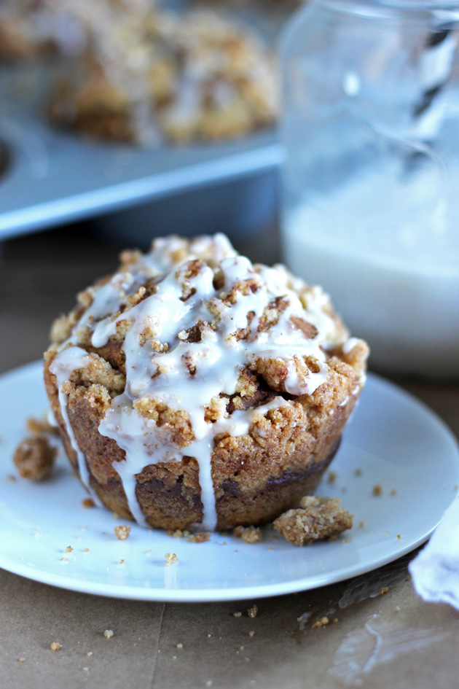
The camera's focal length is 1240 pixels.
**Grasp planning: width of the crumb topping located at x=35, y=458?
[A] 0.058 m
[B] 0.027 m
[C] 0.125 m
[D] 0.013 m**
D

**What gripper opening do I need for the muffin located at x=202, y=385?
[A] 0.050 m
[B] 0.127 m
[C] 0.080 m**
C

